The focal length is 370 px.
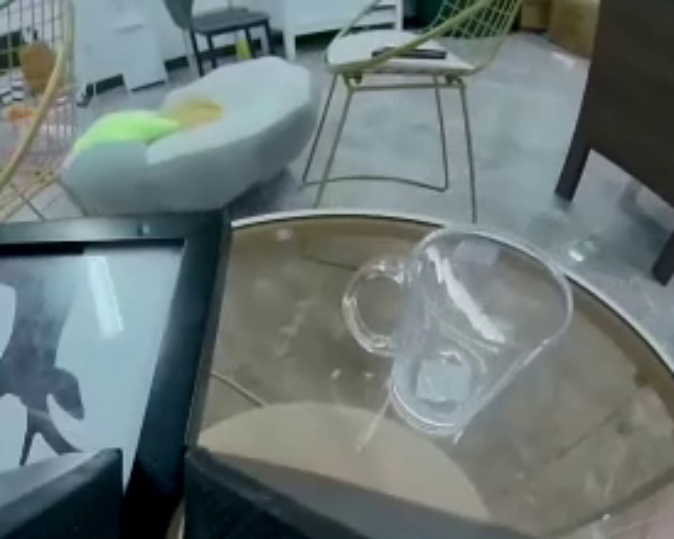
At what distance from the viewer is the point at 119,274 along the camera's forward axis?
0.111 metres

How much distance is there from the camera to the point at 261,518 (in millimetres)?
78

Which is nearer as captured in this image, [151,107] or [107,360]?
[107,360]

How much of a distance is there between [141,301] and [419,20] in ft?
12.003

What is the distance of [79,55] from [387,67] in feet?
8.018

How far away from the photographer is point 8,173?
0.302 metres

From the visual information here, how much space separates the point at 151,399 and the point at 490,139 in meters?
1.696

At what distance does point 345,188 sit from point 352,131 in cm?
42.4

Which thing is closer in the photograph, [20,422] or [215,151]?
[20,422]

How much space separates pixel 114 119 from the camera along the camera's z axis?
1.058 metres

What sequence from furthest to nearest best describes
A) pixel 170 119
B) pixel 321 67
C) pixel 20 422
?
1. pixel 321 67
2. pixel 170 119
3. pixel 20 422

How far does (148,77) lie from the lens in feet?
6.978

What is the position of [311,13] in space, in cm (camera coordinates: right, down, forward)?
(-3.7, -168.8, 230.1)

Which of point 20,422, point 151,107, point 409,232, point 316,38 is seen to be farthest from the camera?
point 316,38

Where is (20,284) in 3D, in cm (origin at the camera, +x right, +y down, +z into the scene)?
(-11.0, 0.5, 9.9)

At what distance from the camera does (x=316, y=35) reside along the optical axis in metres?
2.678

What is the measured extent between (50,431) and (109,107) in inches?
98.09

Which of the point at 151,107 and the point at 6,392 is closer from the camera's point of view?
the point at 6,392

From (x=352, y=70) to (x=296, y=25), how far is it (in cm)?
202.2

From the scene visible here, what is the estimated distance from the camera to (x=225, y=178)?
87.8 centimetres

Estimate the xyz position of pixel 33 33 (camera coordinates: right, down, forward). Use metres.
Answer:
(-1.802, -1.660, 1.628)

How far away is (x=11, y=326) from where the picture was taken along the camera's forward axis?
0.092 metres

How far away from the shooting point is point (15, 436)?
0.080 metres
